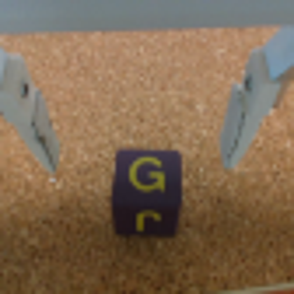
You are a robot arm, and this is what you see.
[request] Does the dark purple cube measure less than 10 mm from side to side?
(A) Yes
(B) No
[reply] (B) No
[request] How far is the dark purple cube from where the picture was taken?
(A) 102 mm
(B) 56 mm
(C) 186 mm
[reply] (C) 186 mm
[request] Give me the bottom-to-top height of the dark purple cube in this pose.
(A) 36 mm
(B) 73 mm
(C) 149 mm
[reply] (A) 36 mm
